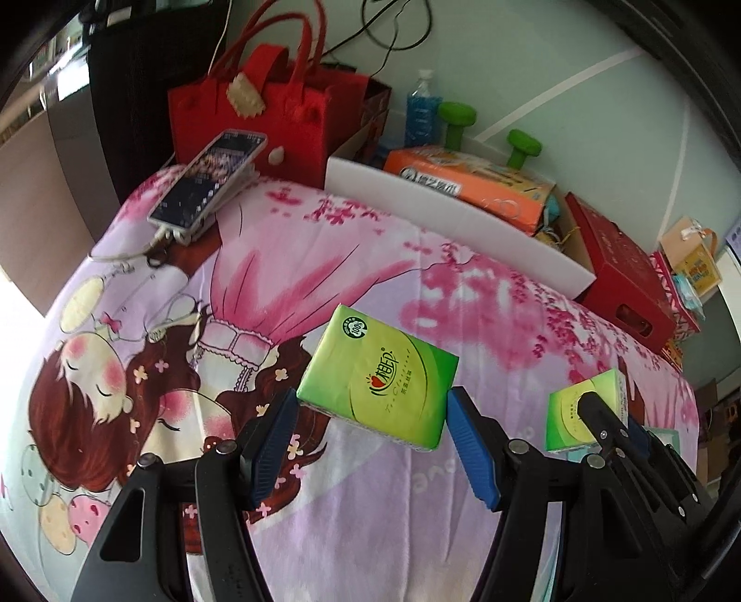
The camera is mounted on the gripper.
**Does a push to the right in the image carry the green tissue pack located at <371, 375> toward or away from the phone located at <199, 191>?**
away from

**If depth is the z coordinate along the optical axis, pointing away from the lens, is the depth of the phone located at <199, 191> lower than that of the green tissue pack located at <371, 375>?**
no

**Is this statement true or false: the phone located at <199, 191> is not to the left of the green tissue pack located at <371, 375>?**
false

